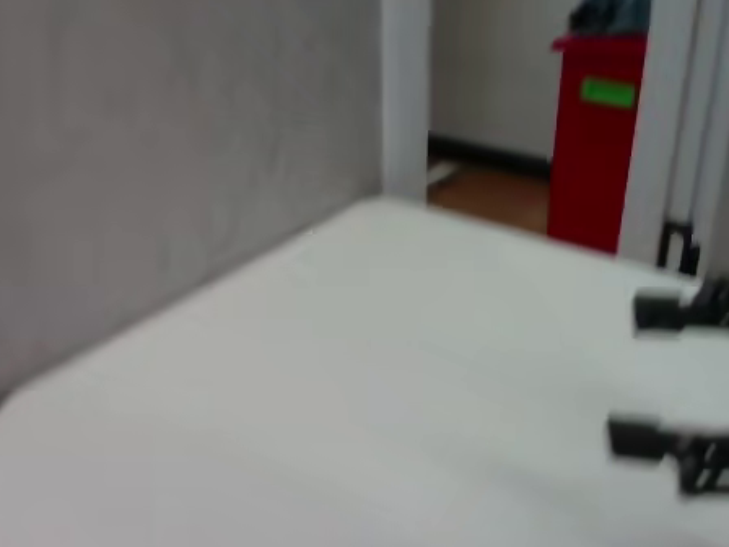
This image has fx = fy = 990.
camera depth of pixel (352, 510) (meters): 0.564
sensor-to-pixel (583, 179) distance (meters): 2.097
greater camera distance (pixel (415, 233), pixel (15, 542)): pixel (415, 233)
